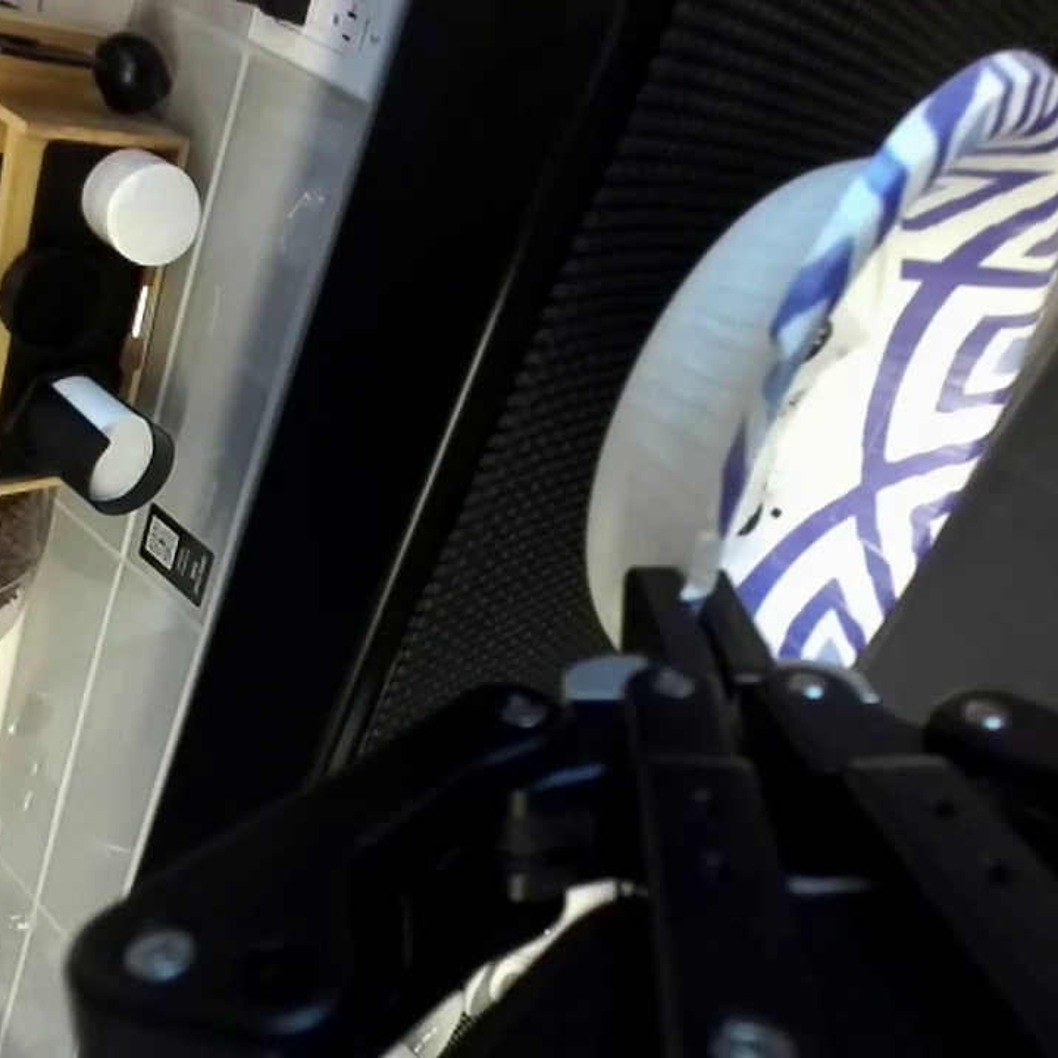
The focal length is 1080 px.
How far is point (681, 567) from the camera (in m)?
0.162
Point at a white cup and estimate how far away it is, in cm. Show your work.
Pixel: (141, 207)
Edges: (114, 248), (169, 164)
Apparent size = √((169 − 114)² + (248 − 164)²) = 100 px
Physical size ≈ 6.2 cm
Depth = focal length × physical size / apparent size = 1080 × 6.2 / 100 = 67.0 cm
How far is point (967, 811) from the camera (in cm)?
9.7
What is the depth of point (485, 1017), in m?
0.084
